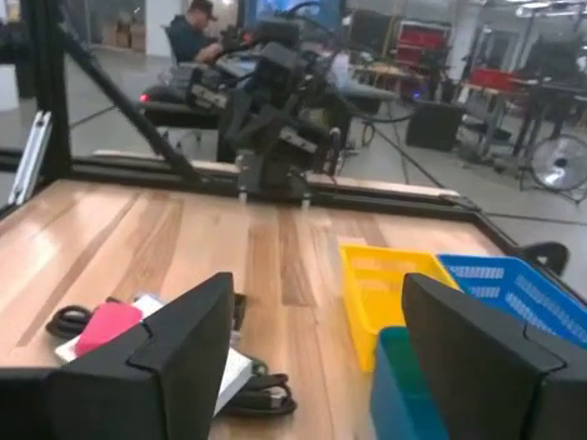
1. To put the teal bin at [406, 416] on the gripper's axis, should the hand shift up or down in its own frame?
down
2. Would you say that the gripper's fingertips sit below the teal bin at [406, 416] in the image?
no
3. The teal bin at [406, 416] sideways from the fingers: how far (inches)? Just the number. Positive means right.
+2.5
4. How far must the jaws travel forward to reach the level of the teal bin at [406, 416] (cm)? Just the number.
9.0
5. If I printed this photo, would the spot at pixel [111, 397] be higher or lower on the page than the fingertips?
lower
